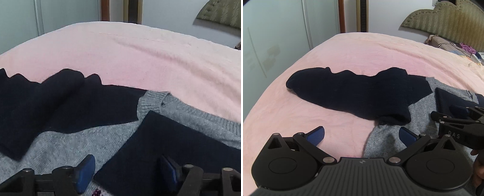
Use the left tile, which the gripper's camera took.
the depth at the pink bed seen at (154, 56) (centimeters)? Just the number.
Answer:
36.3
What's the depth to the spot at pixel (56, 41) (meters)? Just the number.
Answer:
0.466
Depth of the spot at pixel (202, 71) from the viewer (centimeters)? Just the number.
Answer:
30.3
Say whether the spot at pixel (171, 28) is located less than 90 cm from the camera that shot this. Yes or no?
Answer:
No.
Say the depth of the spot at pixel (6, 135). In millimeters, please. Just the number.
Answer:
142
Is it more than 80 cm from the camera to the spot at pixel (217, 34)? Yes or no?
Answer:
Yes.
